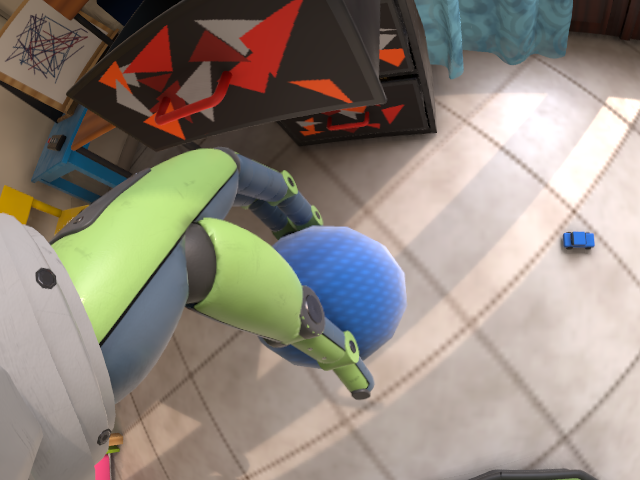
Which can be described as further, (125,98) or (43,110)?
(43,110)

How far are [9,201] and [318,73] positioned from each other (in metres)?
1.117

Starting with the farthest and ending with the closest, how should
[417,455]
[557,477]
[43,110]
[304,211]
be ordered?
[43,110], [417,455], [557,477], [304,211]

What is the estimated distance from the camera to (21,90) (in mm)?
586

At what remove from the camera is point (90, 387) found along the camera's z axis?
0.038 meters

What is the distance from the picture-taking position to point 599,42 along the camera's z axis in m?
0.555

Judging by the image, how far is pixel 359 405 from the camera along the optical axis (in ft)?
1.987

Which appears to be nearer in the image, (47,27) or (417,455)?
(417,455)

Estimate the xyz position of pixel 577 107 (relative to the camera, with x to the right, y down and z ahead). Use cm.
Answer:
(64.4, -33.2, 56.3)

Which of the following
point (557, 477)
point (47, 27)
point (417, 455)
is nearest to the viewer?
point (557, 477)

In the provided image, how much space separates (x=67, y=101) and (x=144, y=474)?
1275 mm

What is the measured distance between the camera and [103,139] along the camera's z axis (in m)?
1.135

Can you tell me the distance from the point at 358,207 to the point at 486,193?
0.297 meters

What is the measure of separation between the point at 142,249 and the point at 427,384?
24.88 inches

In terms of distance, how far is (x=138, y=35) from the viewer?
0.669ft

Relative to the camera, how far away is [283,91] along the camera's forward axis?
27.9 cm

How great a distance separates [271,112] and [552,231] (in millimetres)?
590

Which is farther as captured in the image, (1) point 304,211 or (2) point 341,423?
(2) point 341,423

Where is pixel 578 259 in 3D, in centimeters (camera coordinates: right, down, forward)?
(52.7, 4.0, 49.8)

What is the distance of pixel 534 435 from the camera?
0.439 m

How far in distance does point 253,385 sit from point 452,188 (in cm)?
66.1

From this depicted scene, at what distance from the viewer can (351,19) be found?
19.1 cm

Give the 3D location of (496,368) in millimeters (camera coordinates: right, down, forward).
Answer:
(343, 249, 517)
